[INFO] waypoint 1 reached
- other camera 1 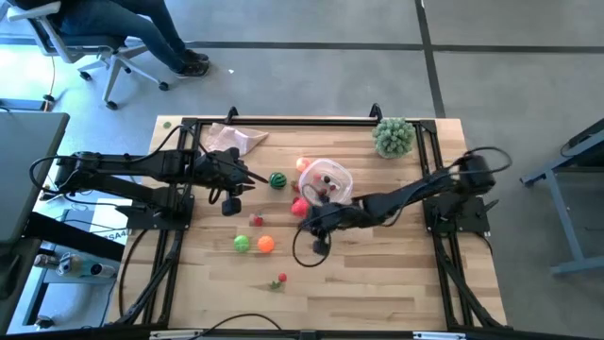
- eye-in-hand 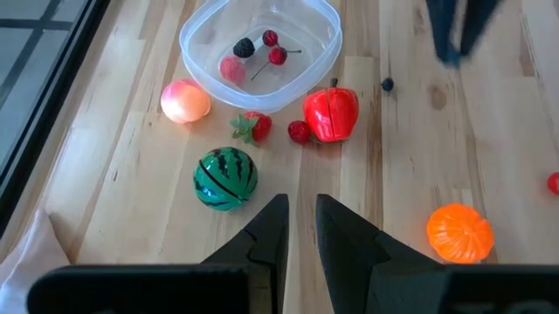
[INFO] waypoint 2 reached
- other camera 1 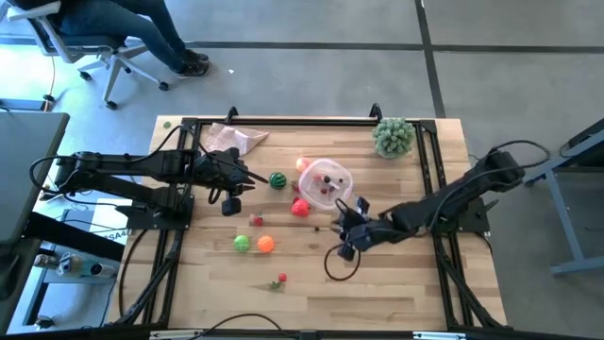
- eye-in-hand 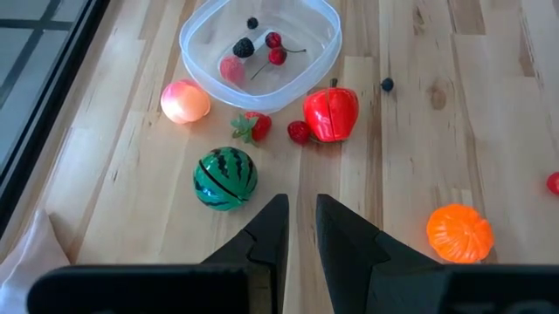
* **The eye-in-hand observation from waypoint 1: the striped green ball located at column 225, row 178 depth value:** 25.1 cm.
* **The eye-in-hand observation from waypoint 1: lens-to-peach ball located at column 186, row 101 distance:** 31.0 cm.
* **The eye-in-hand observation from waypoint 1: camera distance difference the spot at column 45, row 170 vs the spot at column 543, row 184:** 5.2 cm.
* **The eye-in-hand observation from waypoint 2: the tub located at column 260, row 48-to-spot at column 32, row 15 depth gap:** 138.6 cm.
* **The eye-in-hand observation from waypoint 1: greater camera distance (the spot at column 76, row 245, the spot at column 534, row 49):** The spot at column 534, row 49.
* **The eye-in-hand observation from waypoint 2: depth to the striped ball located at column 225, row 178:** 25.1 cm.
